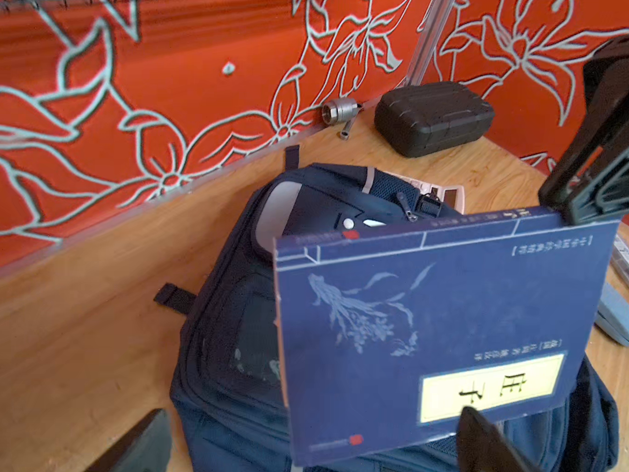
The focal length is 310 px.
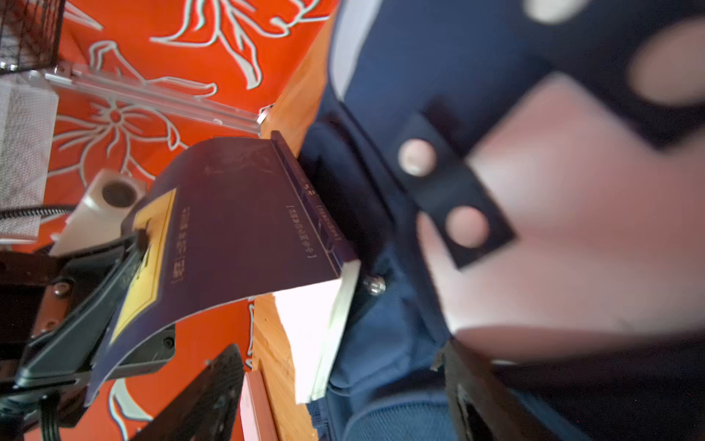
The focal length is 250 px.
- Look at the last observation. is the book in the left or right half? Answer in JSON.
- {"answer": "left"}
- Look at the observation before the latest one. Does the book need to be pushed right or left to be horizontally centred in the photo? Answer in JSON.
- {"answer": "left"}
